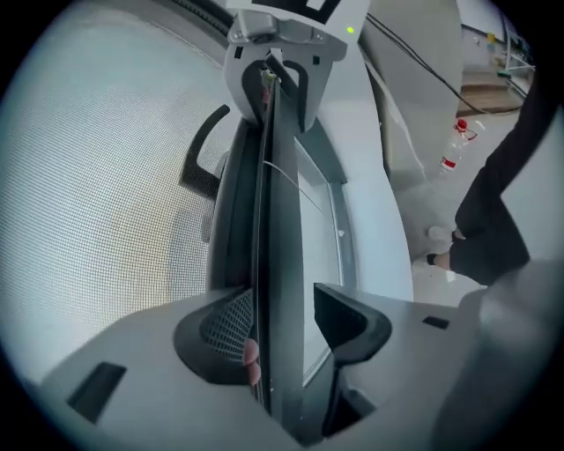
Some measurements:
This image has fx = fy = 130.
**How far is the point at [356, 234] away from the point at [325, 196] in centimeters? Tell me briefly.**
Estimated: 28.5 cm.

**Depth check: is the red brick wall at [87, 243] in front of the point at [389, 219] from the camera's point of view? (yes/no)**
I can't see the red brick wall here.

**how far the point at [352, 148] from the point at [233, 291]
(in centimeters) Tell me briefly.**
Roughly 75.2 cm in a straight line.

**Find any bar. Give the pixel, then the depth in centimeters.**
[278, 221], 11.7 cm

